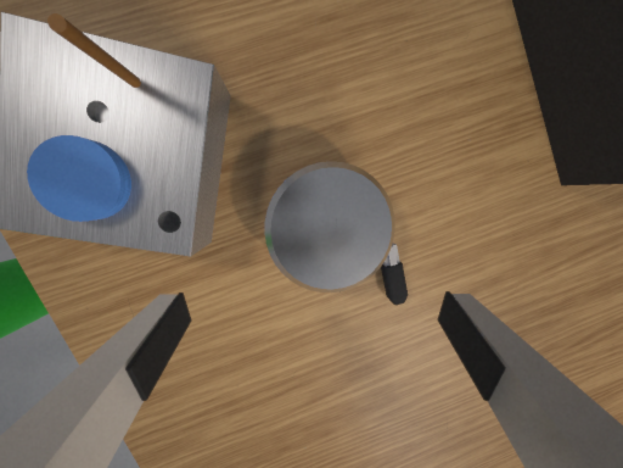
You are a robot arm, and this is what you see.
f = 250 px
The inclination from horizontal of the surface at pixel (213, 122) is 90°.
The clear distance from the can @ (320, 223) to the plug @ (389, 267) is 4mm.
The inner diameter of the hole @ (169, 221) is 12mm.
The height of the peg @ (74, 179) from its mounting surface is 9mm.
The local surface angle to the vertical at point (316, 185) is 90°.
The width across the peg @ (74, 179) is 41mm.
